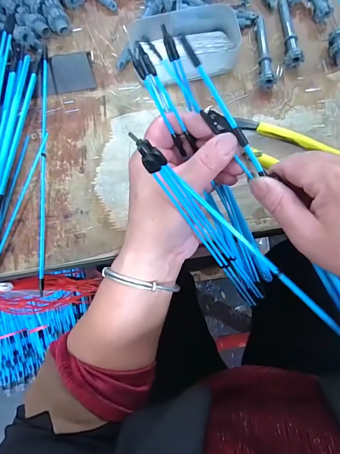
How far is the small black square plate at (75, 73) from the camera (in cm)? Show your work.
Edges: (48, 82), (96, 82)
Actual span ≈ 5.4 cm
Span in pixels = 96 - 48 = 48 px
Focal length ≈ 320 px
Depth = focal length * actual span / span in pixels = 320 * 5.4 / 48 = 36.0 cm
